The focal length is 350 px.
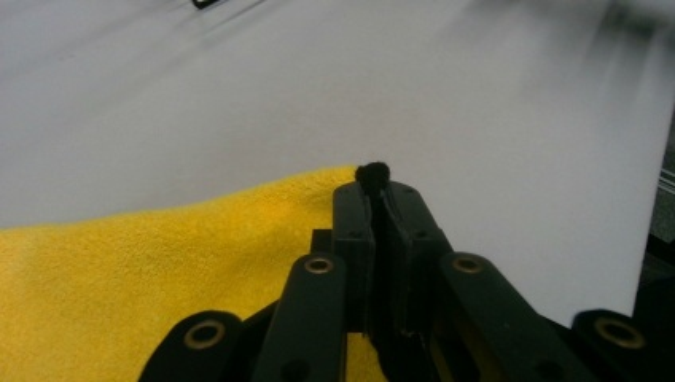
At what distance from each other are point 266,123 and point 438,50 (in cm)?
14.1

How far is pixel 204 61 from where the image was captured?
22.5cm

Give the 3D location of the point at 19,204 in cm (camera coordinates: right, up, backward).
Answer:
(-14.7, -0.6, -15.9)

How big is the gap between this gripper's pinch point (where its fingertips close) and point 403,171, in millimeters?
79

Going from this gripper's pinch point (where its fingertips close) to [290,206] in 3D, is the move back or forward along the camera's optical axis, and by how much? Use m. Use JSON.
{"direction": "forward", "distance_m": 0.045}

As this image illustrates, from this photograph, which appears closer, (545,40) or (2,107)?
(2,107)

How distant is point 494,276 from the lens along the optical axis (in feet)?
0.218

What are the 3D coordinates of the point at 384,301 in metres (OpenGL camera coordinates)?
(0.012, -0.029, -0.090)

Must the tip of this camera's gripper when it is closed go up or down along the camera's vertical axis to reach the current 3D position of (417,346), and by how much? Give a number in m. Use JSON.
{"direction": "down", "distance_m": 0.030}

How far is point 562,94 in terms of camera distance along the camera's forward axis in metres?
0.233

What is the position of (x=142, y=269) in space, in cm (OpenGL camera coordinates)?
(-7.2, -2.9, -12.6)

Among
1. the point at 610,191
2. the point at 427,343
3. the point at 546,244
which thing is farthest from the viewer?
the point at 610,191

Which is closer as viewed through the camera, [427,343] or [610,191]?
[427,343]

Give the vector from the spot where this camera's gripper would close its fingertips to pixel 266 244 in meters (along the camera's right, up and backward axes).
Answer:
(-0.039, -0.015, -0.030)

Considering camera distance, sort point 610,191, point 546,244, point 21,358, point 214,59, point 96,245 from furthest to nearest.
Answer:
point 214,59, point 610,191, point 546,244, point 96,245, point 21,358

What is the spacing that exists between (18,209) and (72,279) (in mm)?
64

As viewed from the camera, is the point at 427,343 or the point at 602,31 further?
the point at 602,31

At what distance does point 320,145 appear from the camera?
0.192 metres

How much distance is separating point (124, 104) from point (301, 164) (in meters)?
0.111

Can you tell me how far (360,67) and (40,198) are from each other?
0.192m

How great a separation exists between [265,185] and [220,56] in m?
0.116

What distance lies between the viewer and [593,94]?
235 millimetres

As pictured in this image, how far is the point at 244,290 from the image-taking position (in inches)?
5.06

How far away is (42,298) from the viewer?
4.55 inches

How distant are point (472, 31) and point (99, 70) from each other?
0.264 meters

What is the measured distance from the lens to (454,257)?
7.3 centimetres

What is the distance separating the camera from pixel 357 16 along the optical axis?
26.7cm
